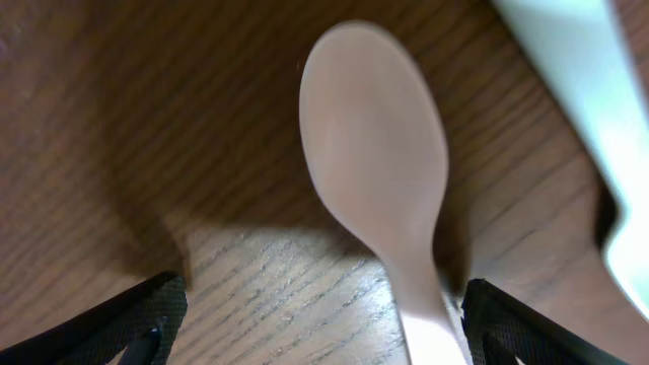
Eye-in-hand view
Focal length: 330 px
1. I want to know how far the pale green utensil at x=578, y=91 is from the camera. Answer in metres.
0.079
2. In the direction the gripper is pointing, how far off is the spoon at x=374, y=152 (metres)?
0.008
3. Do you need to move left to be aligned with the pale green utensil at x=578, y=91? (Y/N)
N
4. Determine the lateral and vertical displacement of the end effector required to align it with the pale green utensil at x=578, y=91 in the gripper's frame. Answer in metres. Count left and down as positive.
-0.062, -0.058
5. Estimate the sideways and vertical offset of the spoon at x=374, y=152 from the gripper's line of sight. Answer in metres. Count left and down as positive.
-0.014, -0.043
